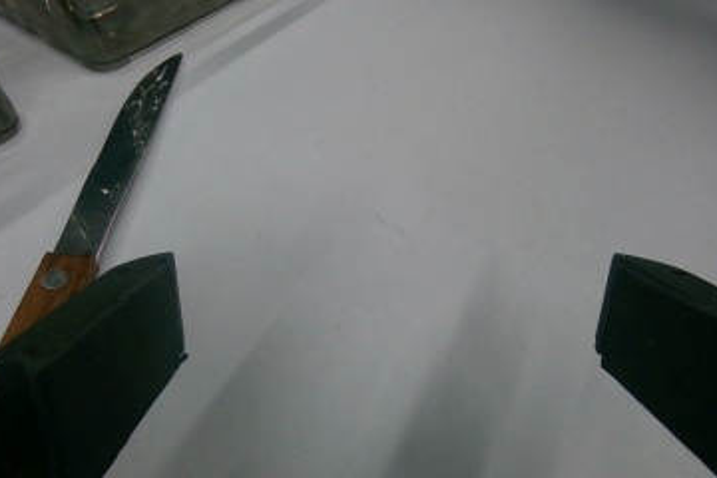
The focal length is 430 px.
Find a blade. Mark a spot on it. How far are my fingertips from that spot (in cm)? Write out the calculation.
Where the fingertips would meet: pixel (385, 267), depth ≈ 11.4 cm
Blade: pixel (106, 184), depth ≈ 14.3 cm
Forward = object depth − fingertip depth = 14.3 − 11.4 = 2.9 cm
Right of the fingertips ≈ -9.0 cm
Down from the fingertips ≈ -2.6 cm
Straight-line distance = √(forward² + right² + down²) = √(2.9² + (-9.0)² + (-2.6)²) = 9.8 cm
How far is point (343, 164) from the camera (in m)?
0.166
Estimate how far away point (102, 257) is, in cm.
13.0
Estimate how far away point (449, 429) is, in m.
0.115
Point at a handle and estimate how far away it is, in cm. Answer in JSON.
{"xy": [64, 273], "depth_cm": 11.7}
